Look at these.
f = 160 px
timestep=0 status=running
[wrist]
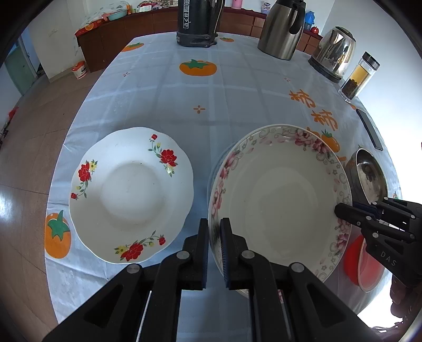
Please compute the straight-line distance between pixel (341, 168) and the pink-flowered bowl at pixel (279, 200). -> ~90 mm
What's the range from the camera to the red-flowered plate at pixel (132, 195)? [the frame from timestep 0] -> About 197 mm.
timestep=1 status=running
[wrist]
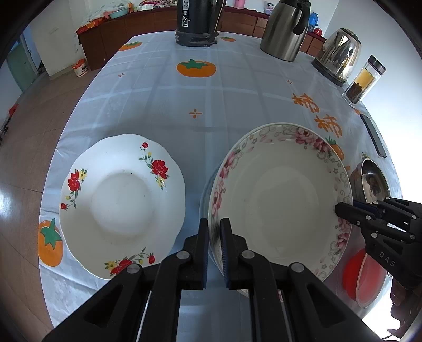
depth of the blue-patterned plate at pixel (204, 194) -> Its depth is about 196 mm.
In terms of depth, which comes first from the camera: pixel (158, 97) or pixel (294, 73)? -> Pixel (158, 97) is nearer the lens.
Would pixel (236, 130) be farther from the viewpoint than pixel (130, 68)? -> No.
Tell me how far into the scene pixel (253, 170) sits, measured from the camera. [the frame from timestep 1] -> Close to 152 mm.
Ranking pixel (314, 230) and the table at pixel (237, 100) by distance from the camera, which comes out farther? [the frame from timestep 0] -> The table at pixel (237, 100) is more distant.
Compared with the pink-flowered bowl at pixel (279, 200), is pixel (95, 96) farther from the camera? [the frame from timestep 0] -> Yes.
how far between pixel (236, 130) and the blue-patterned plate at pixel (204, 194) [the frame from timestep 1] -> Somewhere around 116 mm.
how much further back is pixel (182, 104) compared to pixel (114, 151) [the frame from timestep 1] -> 65 mm behind.
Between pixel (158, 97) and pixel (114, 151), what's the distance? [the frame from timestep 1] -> 139 mm
